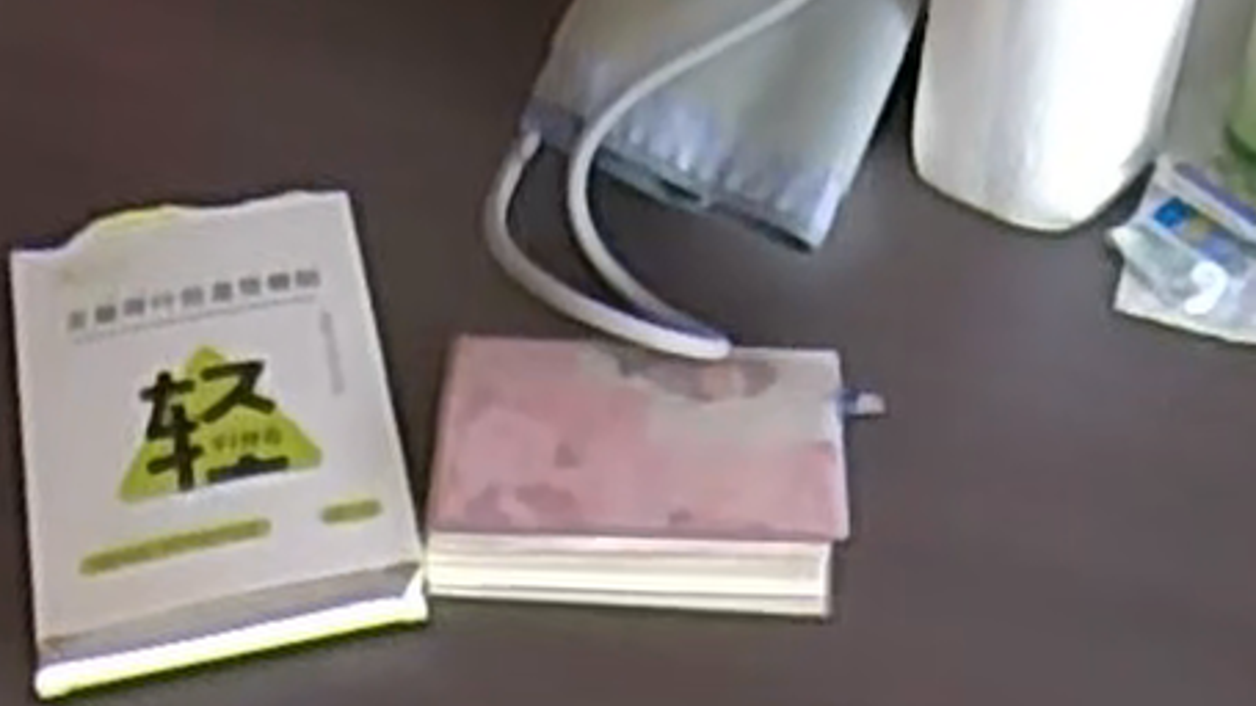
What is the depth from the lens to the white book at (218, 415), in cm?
71.4
